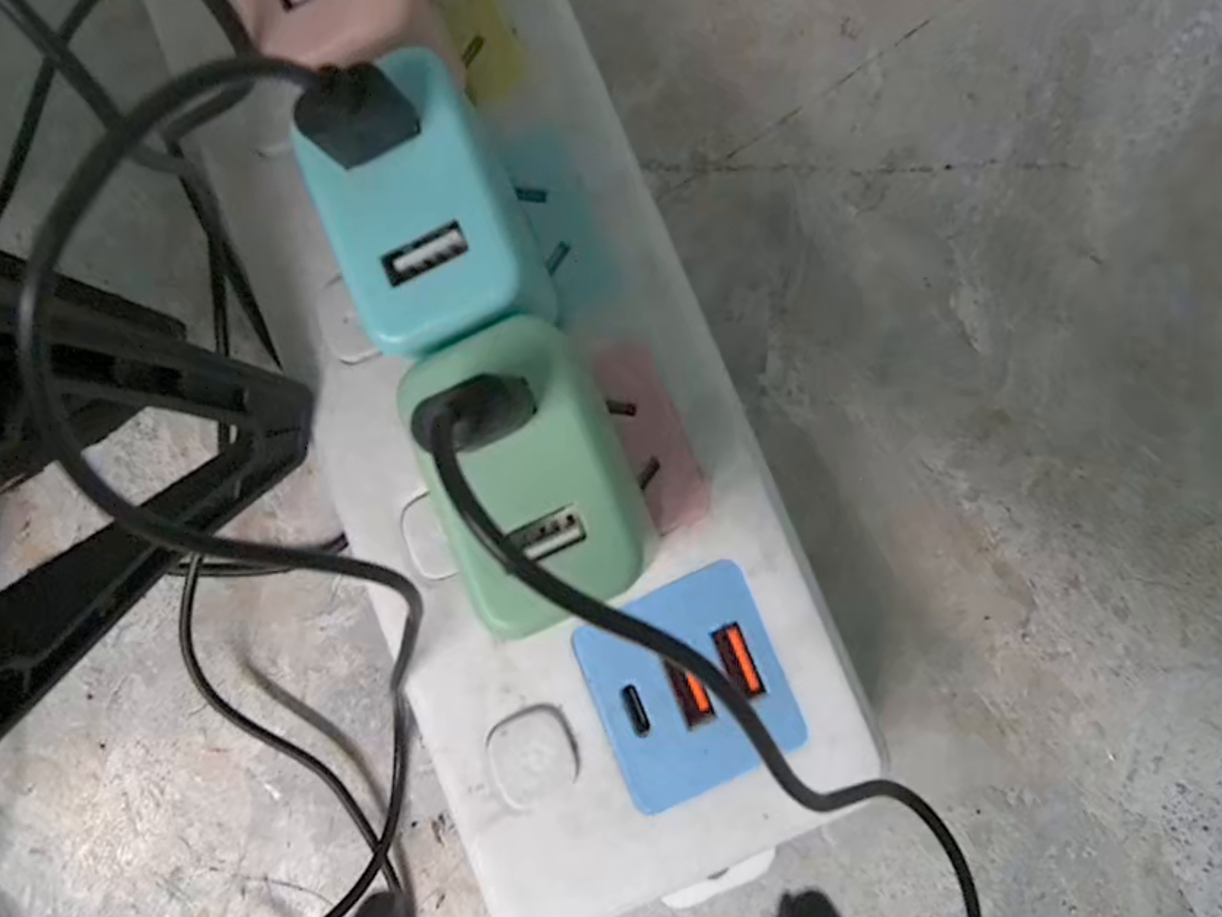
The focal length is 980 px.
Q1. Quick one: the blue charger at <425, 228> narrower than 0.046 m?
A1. Yes

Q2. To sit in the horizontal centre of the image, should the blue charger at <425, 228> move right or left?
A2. right

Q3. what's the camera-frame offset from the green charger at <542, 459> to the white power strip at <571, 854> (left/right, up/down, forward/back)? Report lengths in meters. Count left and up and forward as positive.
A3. [-0.004, -0.070, +0.039]

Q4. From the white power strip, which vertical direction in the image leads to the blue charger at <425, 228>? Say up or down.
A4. up

